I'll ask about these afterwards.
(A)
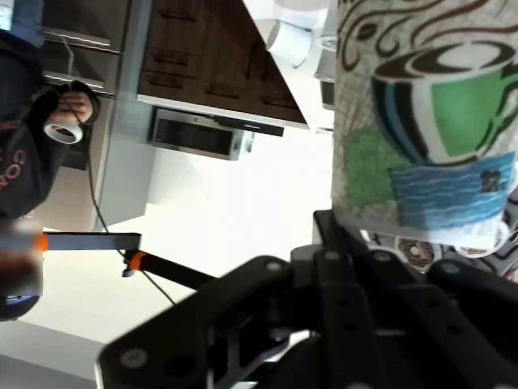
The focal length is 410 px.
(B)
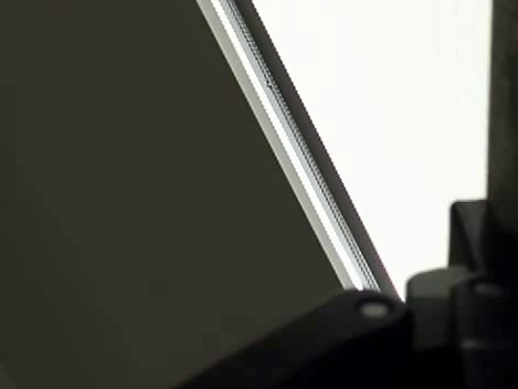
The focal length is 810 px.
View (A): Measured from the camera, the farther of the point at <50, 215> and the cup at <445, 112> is the point at <50, 215>.
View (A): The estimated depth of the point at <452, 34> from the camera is 0.10 metres.
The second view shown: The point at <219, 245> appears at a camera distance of 1.14 metres.
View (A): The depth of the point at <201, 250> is 3.50 metres.
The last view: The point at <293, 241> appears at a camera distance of 1.09 metres.
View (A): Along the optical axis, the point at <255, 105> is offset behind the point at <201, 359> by 2.62 metres.
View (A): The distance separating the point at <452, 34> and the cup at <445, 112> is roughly 0.02 metres.
